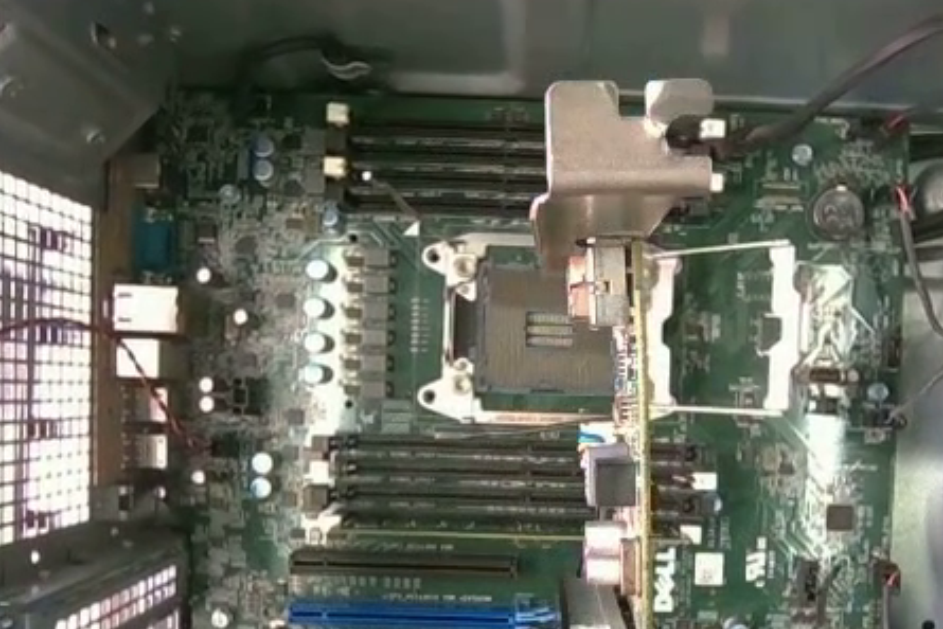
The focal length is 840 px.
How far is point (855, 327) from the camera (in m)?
0.336
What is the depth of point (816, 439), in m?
0.338
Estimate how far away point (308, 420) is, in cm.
33.3
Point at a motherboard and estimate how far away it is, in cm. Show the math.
Location: (401, 409)
Endpoints: (189, 444), (890, 453)
Size in pixels = sqrt((890 - 189)^2 + (453 - 444)^2) = 701 px
Real size ≈ 28.1 cm
Depth = focal length * real size / size in pixels = 840 * 28.1 / 701 = 33.7 cm
